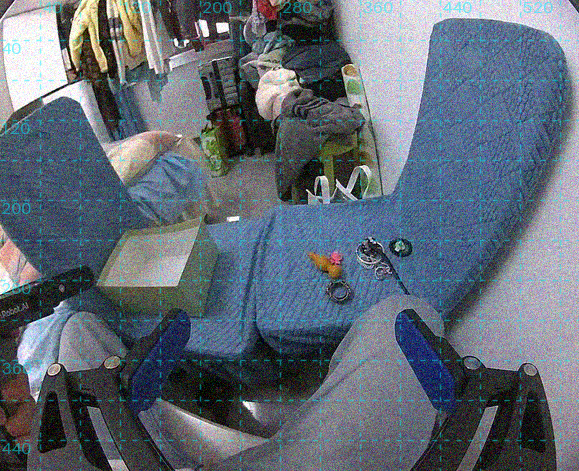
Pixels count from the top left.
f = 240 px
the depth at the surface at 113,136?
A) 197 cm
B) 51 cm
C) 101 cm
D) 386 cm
A

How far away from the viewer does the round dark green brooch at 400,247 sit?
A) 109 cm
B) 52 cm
B

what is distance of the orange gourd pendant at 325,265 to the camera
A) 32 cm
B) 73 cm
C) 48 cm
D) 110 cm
C

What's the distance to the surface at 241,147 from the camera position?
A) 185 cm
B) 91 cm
A

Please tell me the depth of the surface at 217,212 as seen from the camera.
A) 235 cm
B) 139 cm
B

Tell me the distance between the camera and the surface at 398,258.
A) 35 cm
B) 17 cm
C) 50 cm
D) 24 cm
C

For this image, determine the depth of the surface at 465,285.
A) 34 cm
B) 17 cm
A

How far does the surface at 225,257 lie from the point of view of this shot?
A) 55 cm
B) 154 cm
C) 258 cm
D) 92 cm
A

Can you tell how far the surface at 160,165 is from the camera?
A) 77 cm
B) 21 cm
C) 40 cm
A

